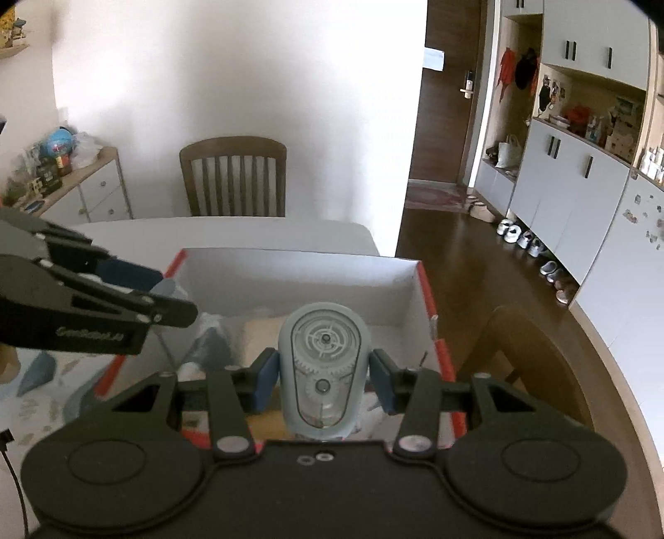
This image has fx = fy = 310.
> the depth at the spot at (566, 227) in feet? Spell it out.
five feet
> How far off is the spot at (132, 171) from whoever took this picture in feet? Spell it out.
four feet
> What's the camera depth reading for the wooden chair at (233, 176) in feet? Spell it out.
four feet
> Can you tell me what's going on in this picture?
A black gripper holds a pale, rounded gadget with visible gears over an open white box with red edges on a table, in a home with white cabinets and a hallway leading to a door.
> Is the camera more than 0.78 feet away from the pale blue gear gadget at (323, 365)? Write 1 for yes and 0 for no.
0
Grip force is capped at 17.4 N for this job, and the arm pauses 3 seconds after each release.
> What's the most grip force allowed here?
17.4 N
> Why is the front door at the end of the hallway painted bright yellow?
It isn't yellow; the door is dark brown.
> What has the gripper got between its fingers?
A pale, translucent oval gadget with gears inside.
